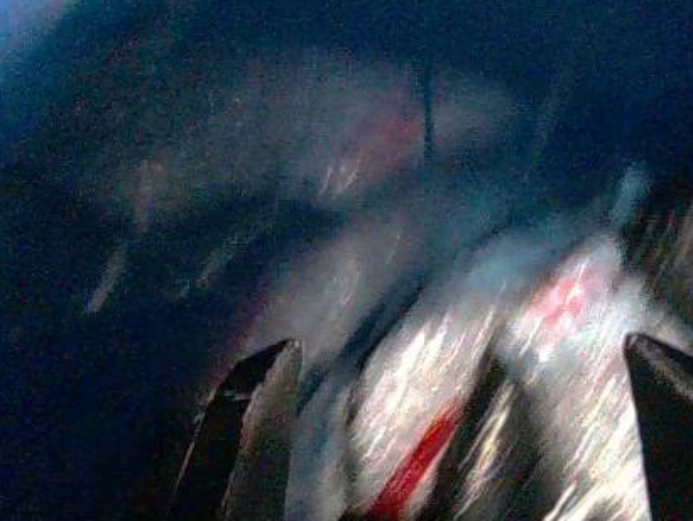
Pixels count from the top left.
Question: How far does the spot at (670, 413) lie from the point of view of this shot?
Answer: 9.1 centimetres

Question: How far does the spot at (435, 511) lie from the point of view of this shot?
Answer: 25.9 centimetres

Question: How far does the spot at (288, 430) lie from the point of view of this shot?
Answer: 10.4 centimetres

Question: How far does the spot at (154, 518) lie from the point of view of this shot?
Answer: 7.3 centimetres

Question: How far does the spot at (234, 499) lie from the point of view of this shot?
Answer: 7.6 centimetres

